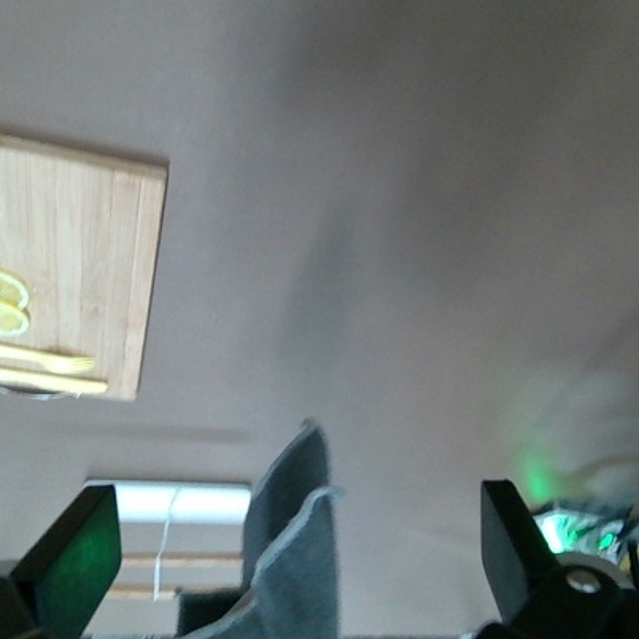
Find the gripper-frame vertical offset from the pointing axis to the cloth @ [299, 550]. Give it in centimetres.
11.7 down

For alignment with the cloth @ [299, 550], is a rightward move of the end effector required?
No

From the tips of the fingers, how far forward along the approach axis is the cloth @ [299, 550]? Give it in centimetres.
16.0

